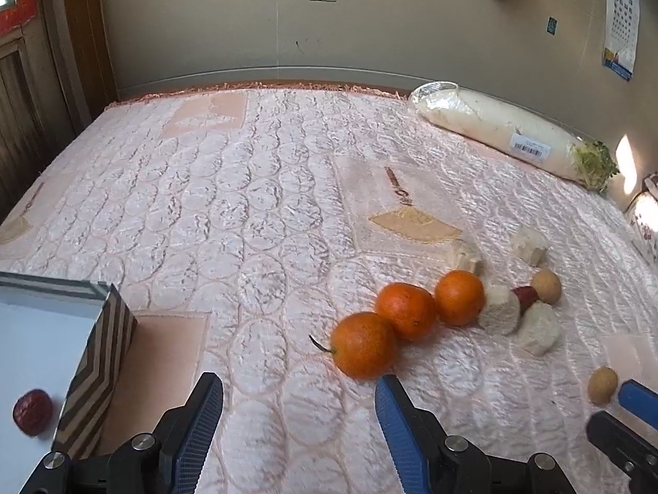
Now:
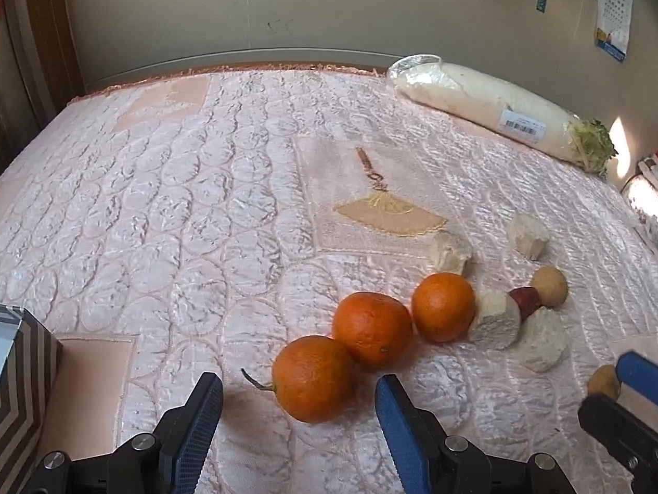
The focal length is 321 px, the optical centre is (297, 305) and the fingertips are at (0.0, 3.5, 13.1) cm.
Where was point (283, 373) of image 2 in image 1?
[342, 337]
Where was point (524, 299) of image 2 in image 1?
[524, 295]
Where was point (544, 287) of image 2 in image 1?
[541, 286]
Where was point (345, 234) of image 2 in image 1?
[379, 240]
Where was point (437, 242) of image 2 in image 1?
[453, 248]
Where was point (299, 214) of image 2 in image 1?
[341, 221]
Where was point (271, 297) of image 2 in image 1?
[322, 286]
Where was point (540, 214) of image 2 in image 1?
[541, 227]
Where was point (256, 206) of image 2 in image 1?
[304, 213]
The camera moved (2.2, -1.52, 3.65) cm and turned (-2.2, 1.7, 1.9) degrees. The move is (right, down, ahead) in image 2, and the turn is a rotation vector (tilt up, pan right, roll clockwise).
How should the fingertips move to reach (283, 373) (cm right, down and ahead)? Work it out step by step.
Match in image 1: (342, 337)
Lens distortion: small
Corrected for the turn = (342, 337) rotated by (2.2, -1.7, -1.9) degrees = (333, 323)
Parallax in x = 333 - 283 = 50 px
Pixels from centre = 333 - 297 = 36 px
Depth = (focal length · move right - pixels from centre · move ahead) / parallax = (321 · 2.2 - 36 · 3.65) / 50 = (706.2 - 131.4) / 50 = 574.8 / 50 = 11.5 cm
Right of the camera = (x - centre x) · depth / focal length = (283 - 297) · 11.5 / 321 = -0.5 cm
Down from the camera = (y - centre y) · depth / focal length = (373 - 305) · 11.5 / 321 = 2.4 cm
Offset = (right, down, depth) - fingertips = (-0.5, 2.4, 11.5) - (0.0, 3.5, 13.1) = (-0.5, -1.1, -1.6) cm
Between the fingers? maybe
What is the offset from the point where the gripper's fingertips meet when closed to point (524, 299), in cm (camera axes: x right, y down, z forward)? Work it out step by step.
Match in image 1: (524, 295)
Lens distortion: too large to triangulate
Depth ≈ 14.4 cm
Right of the camera ≈ 12.4 cm
Down from the camera ≈ -0.3 cm
Offset = (right, down, depth) - fingertips = (12.4, -0.3, 14.4) - (0.0, 3.5, 13.1) = (12.4, -3.8, 1.3) cm
Between the fingers? no
